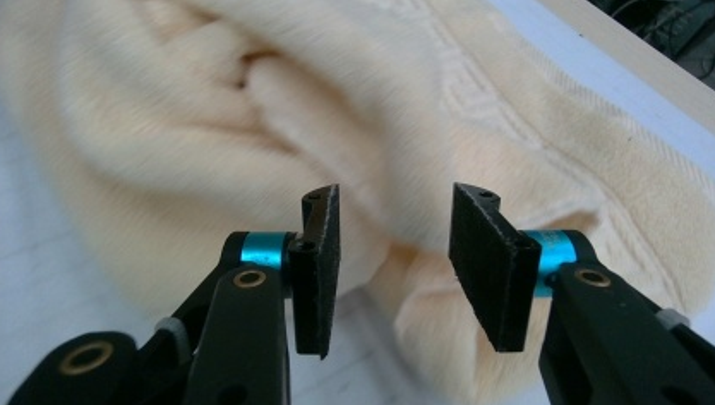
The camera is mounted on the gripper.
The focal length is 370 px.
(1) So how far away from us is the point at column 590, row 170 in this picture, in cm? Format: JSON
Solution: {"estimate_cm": 21.8}
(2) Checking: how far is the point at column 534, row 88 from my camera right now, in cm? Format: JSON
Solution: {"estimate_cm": 25.1}
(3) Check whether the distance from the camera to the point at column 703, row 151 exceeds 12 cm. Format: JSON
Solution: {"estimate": true}
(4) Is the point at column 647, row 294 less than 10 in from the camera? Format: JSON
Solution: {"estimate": true}
